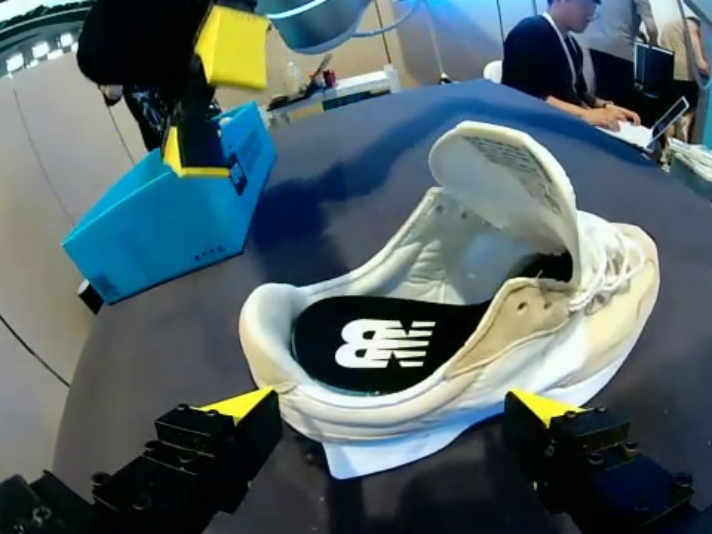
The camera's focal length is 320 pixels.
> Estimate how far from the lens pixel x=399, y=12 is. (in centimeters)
Around 161.1 cm.
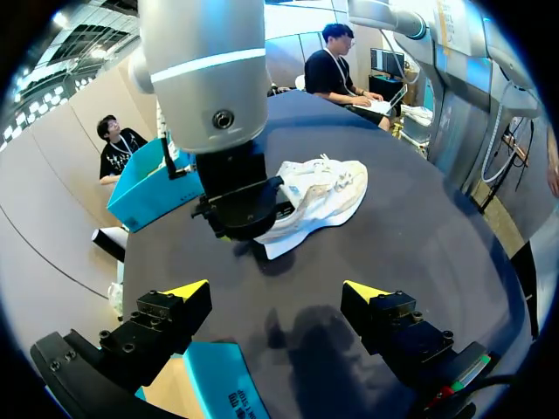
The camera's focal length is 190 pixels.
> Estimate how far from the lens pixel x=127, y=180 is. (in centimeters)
Around 53.8 cm.
